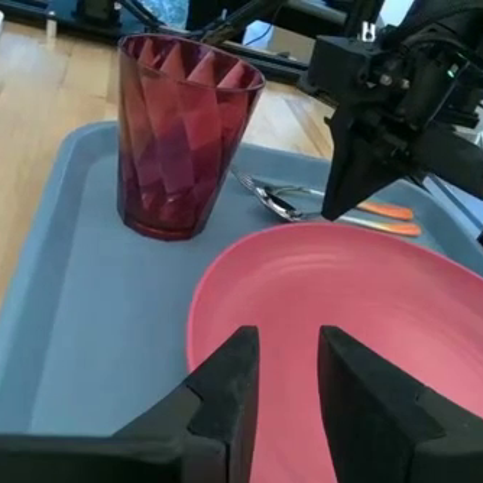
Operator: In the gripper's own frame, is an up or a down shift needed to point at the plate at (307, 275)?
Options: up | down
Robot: down
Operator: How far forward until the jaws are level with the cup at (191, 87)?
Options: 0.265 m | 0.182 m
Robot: 0.182 m
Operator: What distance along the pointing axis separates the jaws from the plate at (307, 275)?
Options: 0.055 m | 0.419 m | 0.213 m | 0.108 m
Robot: 0.213 m
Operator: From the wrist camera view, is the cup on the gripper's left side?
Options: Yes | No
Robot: Yes
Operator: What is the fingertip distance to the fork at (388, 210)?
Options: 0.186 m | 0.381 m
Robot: 0.381 m
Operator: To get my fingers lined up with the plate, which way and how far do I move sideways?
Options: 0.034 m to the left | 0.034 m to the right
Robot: 0.034 m to the right
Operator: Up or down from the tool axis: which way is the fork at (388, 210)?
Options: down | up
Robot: down
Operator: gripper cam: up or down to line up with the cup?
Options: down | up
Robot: up
